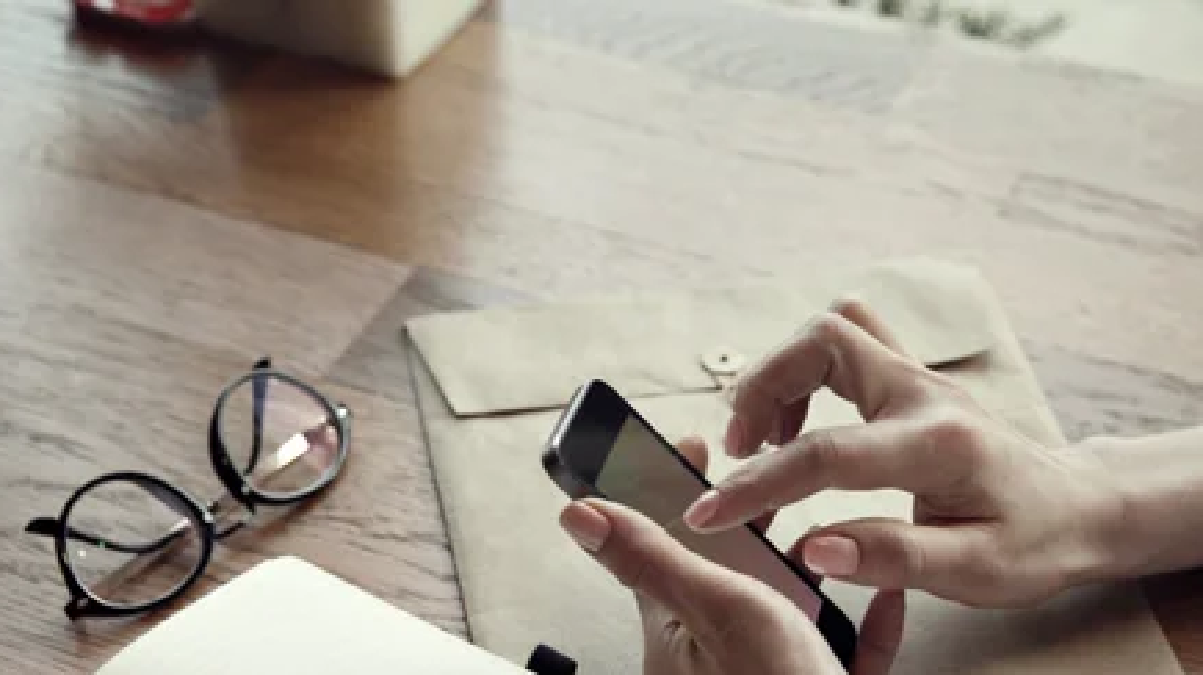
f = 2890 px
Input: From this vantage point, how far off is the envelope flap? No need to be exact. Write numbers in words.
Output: forty-three inches
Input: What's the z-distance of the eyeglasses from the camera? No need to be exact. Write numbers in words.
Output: forty inches
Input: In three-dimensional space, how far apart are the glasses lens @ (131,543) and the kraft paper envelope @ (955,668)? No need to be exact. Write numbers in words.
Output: eleven inches
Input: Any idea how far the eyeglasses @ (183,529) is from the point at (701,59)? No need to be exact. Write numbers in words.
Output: fourteen inches
